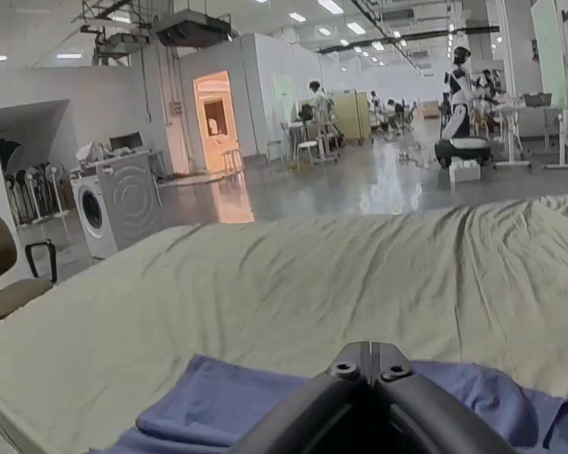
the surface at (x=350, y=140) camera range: 7.215 m
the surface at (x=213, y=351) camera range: 0.634 m
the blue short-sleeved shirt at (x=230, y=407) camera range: 0.480 m
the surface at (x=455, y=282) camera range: 0.656 m
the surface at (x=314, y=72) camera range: 7.456 m
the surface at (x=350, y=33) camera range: 6.915 m
